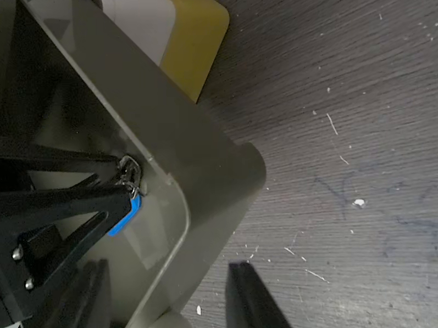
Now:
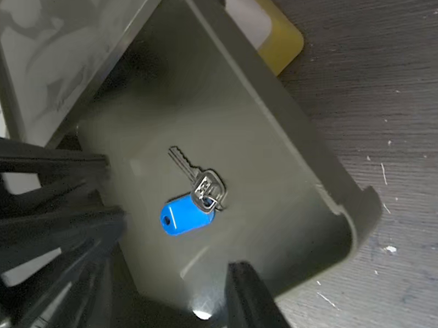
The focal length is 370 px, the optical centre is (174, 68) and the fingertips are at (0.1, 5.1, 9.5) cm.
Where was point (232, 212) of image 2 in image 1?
[152, 194]
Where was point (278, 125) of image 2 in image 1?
[112, 108]
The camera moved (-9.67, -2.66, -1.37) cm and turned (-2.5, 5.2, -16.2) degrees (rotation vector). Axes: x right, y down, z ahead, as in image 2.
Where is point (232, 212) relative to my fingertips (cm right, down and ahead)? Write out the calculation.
In image 1: (152, 194)
Lens distortion: small
Without the rotation = (152, 194) rotated by (2.5, -5.2, 16.2) degrees = (87, 162)
Shift in x = 87 - 232 = -145 px
Pixels from centre = 87 - 174 = -87 px
Depth = (focal length * move right - pixels from centre * move ahead) / shift = (370 * (-9.67) - (-87) * (-1.37)) / (-145) = (-3577.9 - 119.19) / (-145) = -3697.09 / (-145) = 25.5 cm
Right of the camera ~ 4.0 cm
Down from the camera ~ 9.3 cm
Offset = (right, down, depth) - fingertips = (4.0, 9.3, 25.5) - (0.1, 5.1, 9.5) = (3.9, 4.2, 16.0) cm
Between the fingers? no
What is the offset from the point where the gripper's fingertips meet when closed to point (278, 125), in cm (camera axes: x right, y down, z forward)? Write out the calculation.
In image 1: (112, 108)
Lens distortion: small
Without the rotation = (112, 108) rotated by (2.5, -5.2, 16.2) degrees = (71, 69)
Shift in x = 71 - 278 = -207 px
Pixels from centre = 71 - 174 = -103 px
Depth = (focal length * move right - pixels from centre * move ahead) / shift = (370 * (-9.67) - (-103) * (-1.37)) / (-207) = (-3577.9 - 141.11) / (-207) = -3719.01 / (-207) = 18.0 cm
Right of the camera ~ 5.1 cm
Down from the camera ~ 2.6 cm
Offset = (right, down, depth) - fingertips = (5.1, 2.6, 18.0) - (0.1, 5.1, 9.5) = (5.0, -2.5, 8.5) cm
Between the fingers? no
